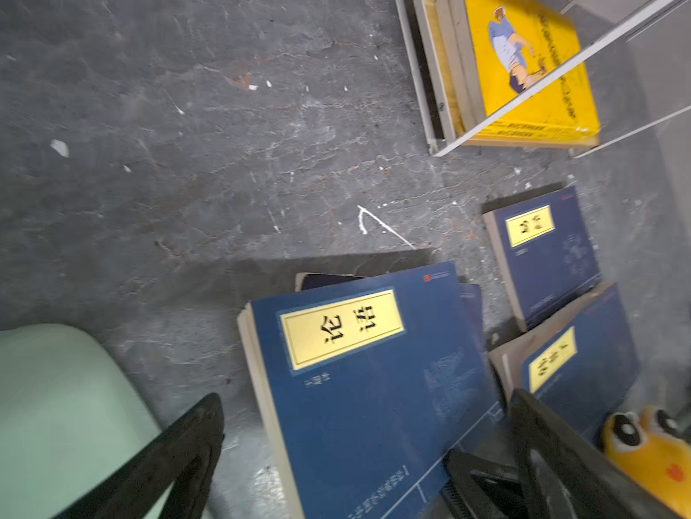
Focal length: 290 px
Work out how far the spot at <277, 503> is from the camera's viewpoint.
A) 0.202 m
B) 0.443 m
A
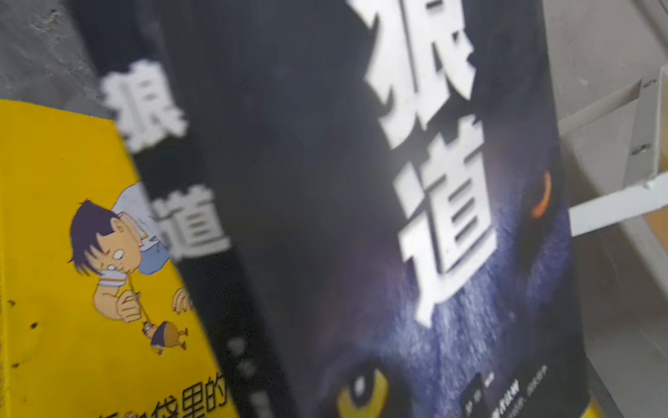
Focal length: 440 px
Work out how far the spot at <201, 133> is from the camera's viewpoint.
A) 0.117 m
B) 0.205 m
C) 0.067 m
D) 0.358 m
C
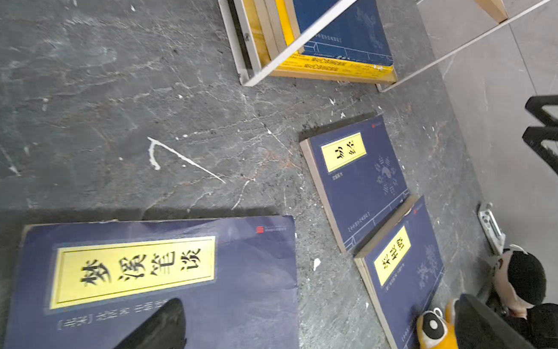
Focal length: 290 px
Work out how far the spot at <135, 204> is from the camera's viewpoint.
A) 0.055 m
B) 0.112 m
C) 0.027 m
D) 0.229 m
D
